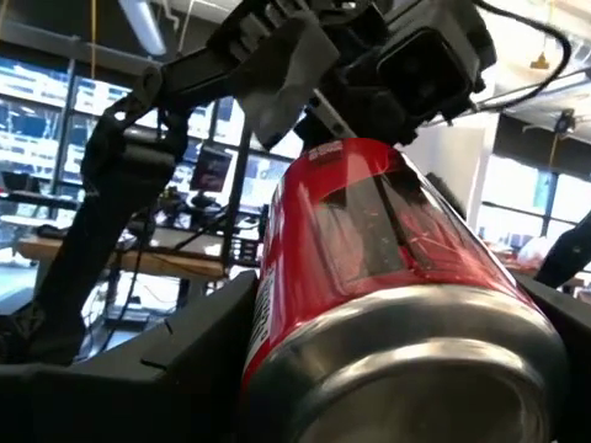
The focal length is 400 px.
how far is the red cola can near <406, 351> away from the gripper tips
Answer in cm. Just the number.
4.8
